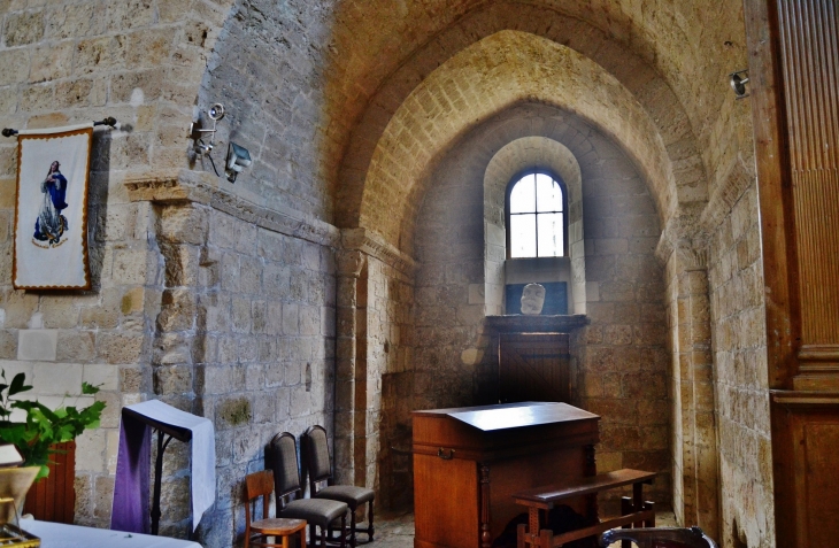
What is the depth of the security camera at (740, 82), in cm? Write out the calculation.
Edge pixels: (739, 71), (739, 99)
Physical size ≈ 14.9 cm
Apparent size = 99 - 71 = 28 px
Focal length ≈ 660 px
Depth = focal length × physical size / apparent size = 660 × 14.9 / 28 = 351.2 cm
